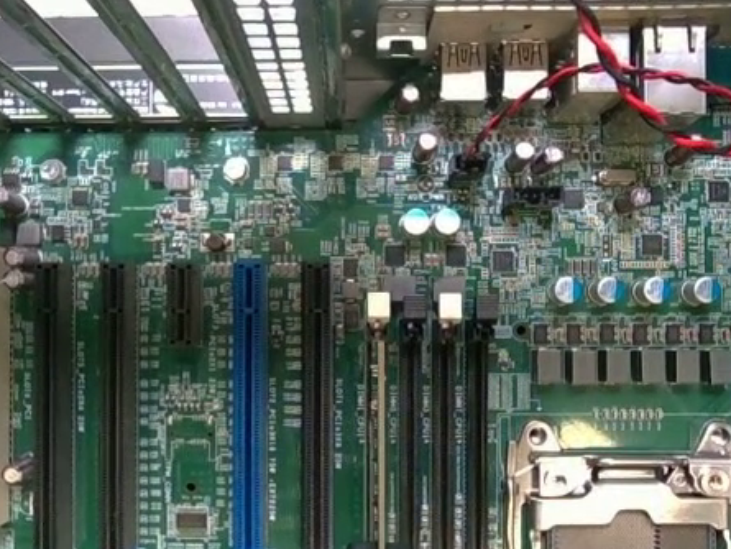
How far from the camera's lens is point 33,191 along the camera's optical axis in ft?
0.664

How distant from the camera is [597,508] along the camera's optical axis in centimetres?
19.4

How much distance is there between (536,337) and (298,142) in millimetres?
96

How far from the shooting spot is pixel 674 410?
20.2 centimetres

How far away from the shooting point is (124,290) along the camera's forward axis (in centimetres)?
19.3

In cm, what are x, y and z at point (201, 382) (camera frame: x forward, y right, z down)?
(19.9, -5.2, 3.4)

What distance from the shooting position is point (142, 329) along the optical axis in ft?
0.656

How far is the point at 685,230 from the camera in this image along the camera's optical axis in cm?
20.7

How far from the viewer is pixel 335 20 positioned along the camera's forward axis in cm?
14.1

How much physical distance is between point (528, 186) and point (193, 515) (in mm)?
145

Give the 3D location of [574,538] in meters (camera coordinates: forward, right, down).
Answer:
(0.195, 0.064, 0.081)

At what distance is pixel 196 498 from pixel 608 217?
156 mm

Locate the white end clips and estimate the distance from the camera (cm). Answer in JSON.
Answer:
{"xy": [378, 308], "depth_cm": 18.4}

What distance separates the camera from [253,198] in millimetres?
205

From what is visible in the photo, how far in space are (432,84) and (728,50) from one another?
0.287 ft
